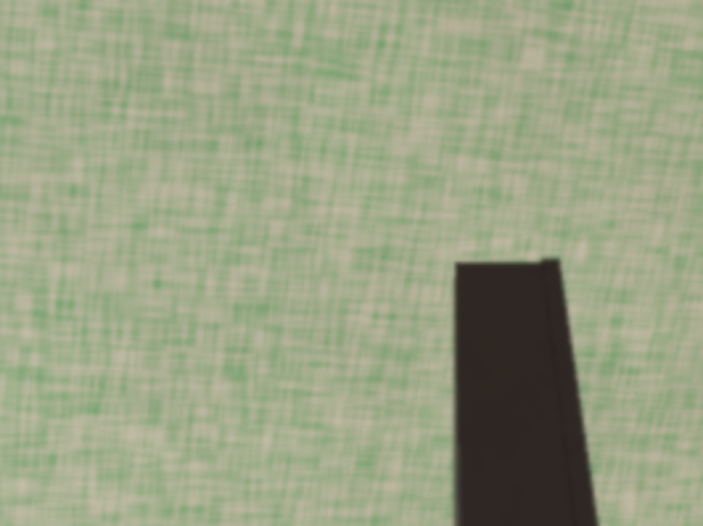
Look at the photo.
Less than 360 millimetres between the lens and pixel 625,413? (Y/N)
N

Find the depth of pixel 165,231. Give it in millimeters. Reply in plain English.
The depth of pixel 165,231 is 431 millimetres.

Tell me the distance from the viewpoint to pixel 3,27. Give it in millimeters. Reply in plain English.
From where the picture was taken, pixel 3,27 is about 400 millimetres away.

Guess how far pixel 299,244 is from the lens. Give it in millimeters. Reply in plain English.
The estimated depth of pixel 299,244 from the camera is 440 millimetres.

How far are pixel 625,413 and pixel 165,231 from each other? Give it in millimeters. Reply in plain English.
Going straight from pixel 625,413 to pixel 165,231 covers 173 millimetres.

